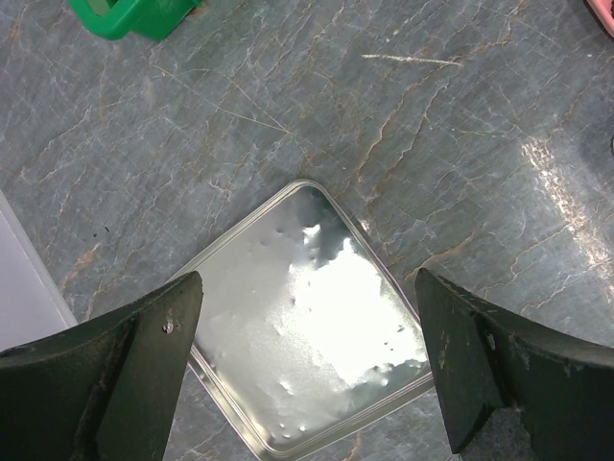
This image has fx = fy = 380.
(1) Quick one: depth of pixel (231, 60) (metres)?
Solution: 0.29 metres
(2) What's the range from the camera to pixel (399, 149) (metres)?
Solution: 0.27 metres
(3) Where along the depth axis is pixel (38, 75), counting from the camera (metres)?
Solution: 0.33 metres
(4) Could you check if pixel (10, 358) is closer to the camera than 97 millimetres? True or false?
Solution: true
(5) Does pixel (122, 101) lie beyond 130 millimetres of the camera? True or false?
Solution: true
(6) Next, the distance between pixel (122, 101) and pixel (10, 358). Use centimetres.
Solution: 30 centimetres
